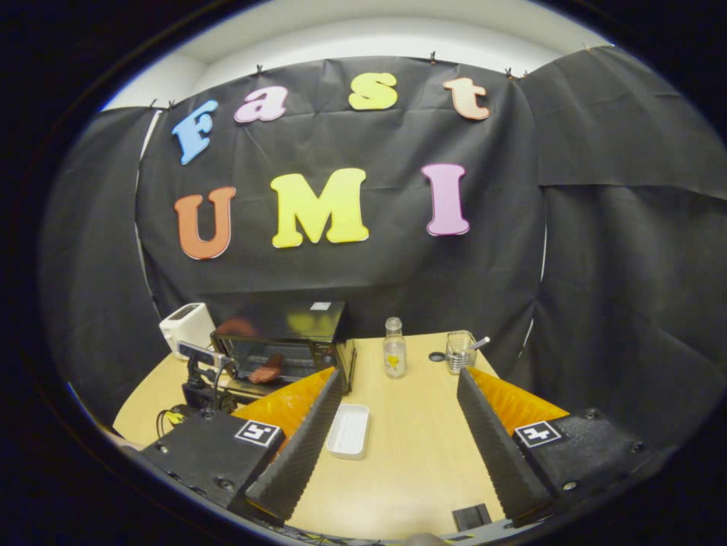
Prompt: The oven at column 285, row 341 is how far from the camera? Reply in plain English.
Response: Approximately 50.0 centimeters.

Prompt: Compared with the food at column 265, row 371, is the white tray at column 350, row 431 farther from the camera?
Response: nope

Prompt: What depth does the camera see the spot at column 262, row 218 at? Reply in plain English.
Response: Roughly 81.5 centimeters from the viewpoint.

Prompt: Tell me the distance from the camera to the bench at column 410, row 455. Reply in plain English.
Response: Somewhere near 33.1 centimeters.

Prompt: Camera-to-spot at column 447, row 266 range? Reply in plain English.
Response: I'd estimate 85.0 centimeters.

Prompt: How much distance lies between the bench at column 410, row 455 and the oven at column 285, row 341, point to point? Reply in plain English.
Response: approx 37.6 centimeters

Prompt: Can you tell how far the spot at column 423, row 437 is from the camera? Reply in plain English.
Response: The depth is 37.6 centimeters.

